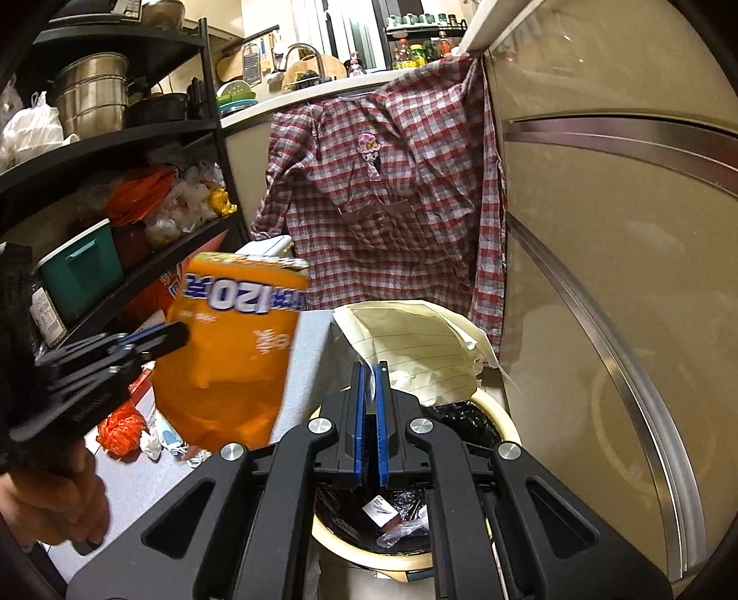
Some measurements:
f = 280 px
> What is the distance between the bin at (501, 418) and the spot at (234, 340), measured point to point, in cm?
approximately 31.1cm
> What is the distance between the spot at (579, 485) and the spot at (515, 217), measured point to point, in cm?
approximately 41.4cm
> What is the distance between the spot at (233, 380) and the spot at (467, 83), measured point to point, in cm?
approximately 61.9cm
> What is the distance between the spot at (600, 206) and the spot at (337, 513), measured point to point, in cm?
approximately 48.0cm
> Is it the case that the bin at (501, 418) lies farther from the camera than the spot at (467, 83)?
no
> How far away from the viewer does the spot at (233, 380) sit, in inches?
approximately 7.3in
